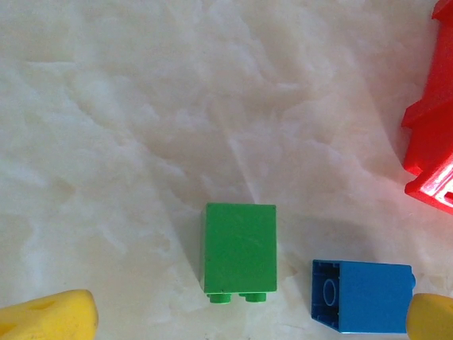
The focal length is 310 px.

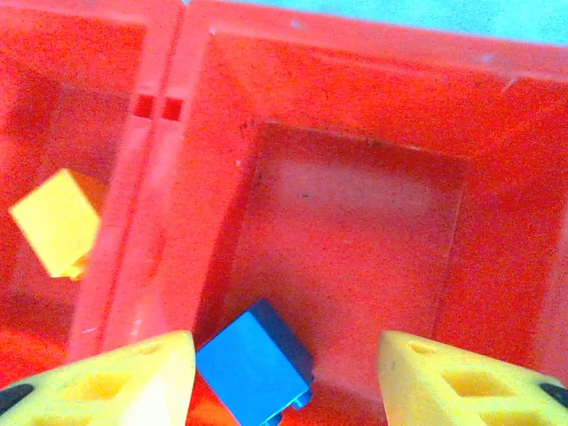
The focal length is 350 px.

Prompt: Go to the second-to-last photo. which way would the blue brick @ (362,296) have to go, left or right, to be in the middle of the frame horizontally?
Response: left

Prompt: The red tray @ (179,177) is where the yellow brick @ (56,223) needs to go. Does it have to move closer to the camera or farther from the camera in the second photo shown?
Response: closer

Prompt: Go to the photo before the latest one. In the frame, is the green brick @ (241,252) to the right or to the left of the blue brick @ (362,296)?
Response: left

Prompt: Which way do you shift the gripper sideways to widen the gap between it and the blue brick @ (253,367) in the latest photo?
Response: right

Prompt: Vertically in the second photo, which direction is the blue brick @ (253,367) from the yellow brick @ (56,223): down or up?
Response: down

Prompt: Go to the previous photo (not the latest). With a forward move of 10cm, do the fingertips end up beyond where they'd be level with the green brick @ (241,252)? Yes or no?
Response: yes

